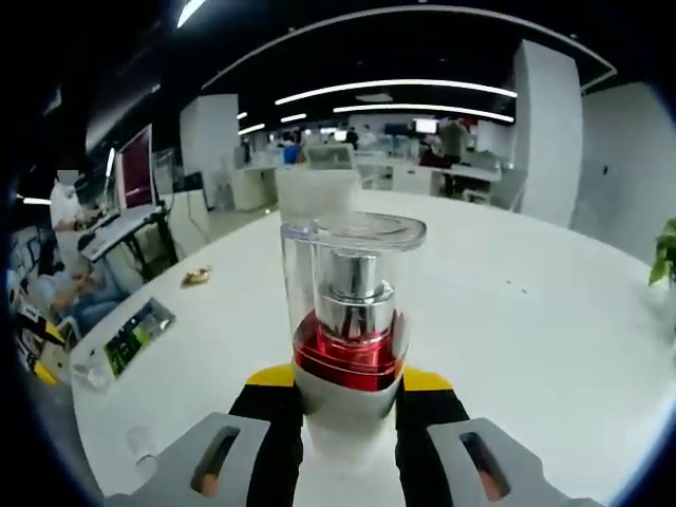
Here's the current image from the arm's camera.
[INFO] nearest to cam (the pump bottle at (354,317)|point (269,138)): The pump bottle at (354,317).
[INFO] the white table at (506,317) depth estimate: 0.26 m.
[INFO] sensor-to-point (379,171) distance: 2.08 m.
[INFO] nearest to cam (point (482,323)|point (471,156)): Point (482,323).
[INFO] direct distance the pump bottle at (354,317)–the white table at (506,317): 0.29 m.
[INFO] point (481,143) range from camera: 3.65 m.
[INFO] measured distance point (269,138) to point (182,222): 3.63 m.
